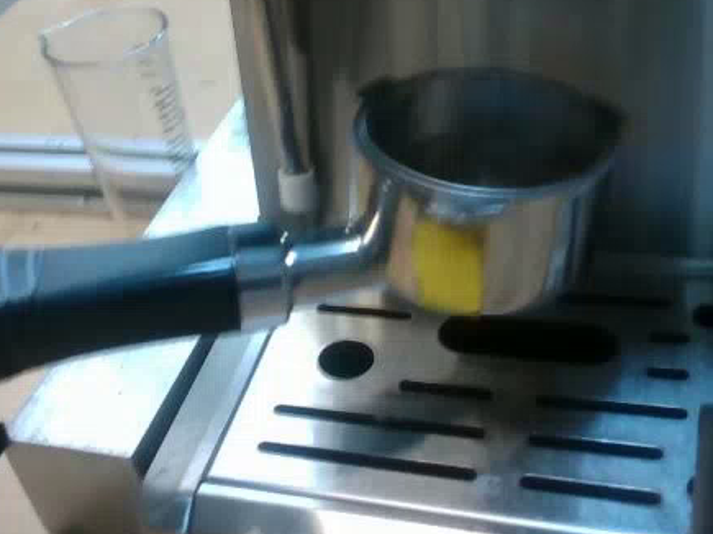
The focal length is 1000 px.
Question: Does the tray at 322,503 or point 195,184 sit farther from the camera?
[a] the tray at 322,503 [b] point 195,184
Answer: b

